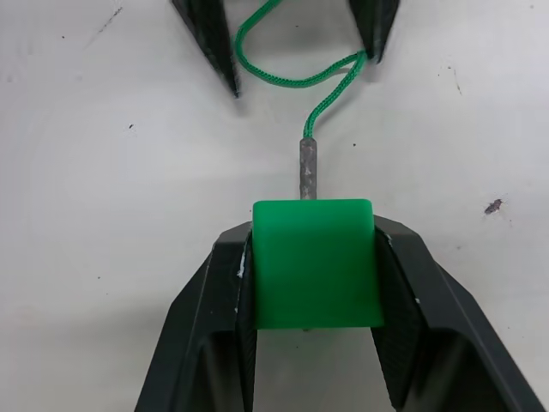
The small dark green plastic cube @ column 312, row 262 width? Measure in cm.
about 2.7 centimetres

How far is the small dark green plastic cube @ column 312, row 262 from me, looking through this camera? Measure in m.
about 0.075 metres

